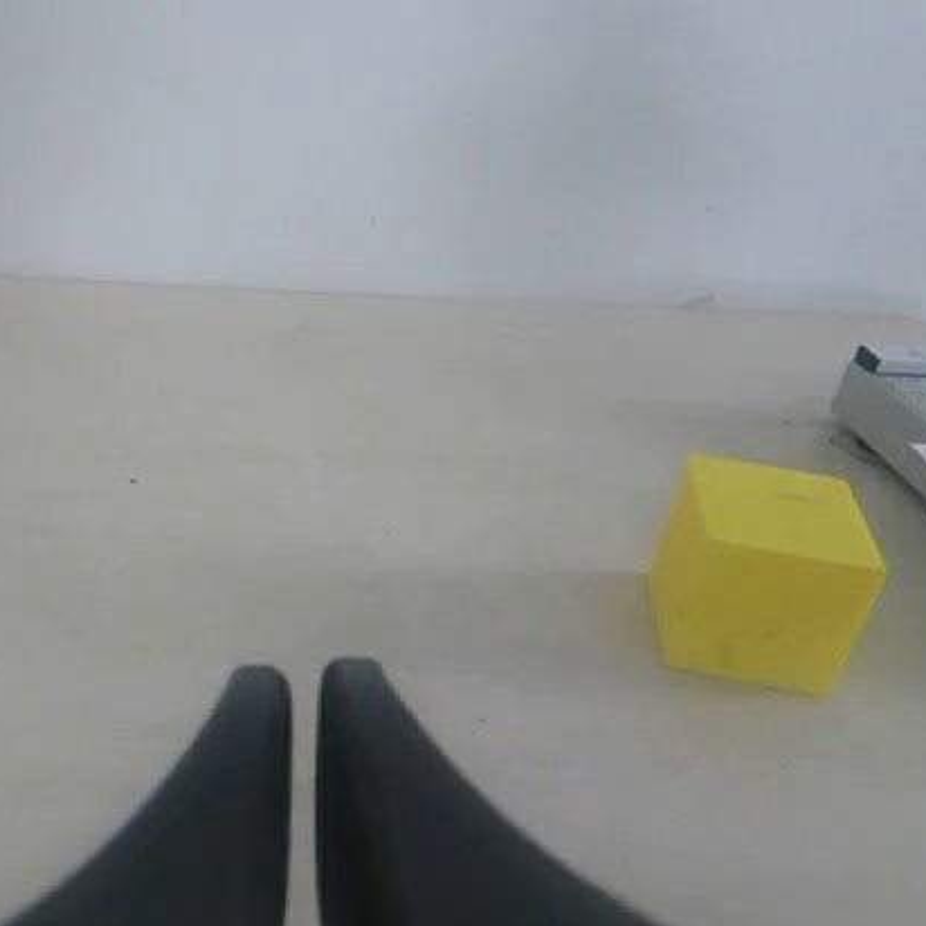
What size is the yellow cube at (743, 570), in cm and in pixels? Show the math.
True span ≈ 8.5 cm
Edges: (654, 552), (877, 597)
Span in pixels = √((877 - 654)² + (597 - 552)²) = 227 px
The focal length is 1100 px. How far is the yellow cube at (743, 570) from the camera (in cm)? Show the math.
Distance from the camera = focal length × true span / span in pixels = 1100 × 8.5 / 227 = 41.2 cm
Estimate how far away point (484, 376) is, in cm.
61.9
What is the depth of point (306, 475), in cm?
50.7
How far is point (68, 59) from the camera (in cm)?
61.8
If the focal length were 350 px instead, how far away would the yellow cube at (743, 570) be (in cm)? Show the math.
Distance from the camera = focal length × true span / span in pixels = 350 × 8.5 / 227 = 13.1 cm
